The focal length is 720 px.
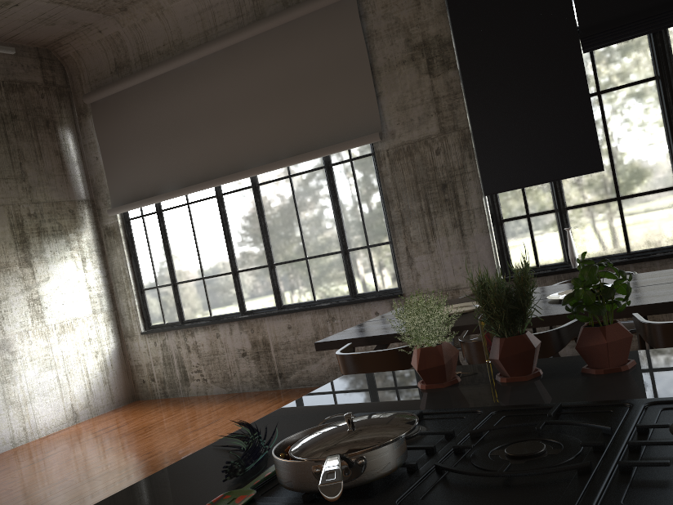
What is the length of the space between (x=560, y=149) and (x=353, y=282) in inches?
112

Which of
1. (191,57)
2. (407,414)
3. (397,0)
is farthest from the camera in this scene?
(191,57)

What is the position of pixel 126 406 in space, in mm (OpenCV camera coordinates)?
(-3029, 2217, 10348)

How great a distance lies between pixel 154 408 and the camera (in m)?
9.70

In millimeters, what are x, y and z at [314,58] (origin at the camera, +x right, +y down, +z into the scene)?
(-252, -2247, 8436)

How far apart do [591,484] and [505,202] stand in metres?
6.70

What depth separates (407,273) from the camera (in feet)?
26.9

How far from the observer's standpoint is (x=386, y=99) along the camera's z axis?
8085mm

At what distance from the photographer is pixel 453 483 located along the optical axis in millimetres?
1277

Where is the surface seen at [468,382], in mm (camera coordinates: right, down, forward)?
(373, 366, 2043)

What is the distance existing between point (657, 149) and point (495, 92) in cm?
166

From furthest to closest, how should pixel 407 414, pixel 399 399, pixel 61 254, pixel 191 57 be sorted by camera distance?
pixel 61 254
pixel 191 57
pixel 399 399
pixel 407 414

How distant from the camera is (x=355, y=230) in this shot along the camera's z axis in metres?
8.59

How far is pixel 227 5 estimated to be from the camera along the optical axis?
9032mm

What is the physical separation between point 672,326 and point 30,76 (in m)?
9.17

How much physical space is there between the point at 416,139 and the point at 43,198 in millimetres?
5284

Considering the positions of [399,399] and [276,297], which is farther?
[276,297]

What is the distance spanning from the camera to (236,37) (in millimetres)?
8834

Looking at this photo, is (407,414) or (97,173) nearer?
(407,414)

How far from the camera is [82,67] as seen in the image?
34.3ft

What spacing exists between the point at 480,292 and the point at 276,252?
731cm

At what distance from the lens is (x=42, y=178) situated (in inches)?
391

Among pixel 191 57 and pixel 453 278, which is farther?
pixel 191 57
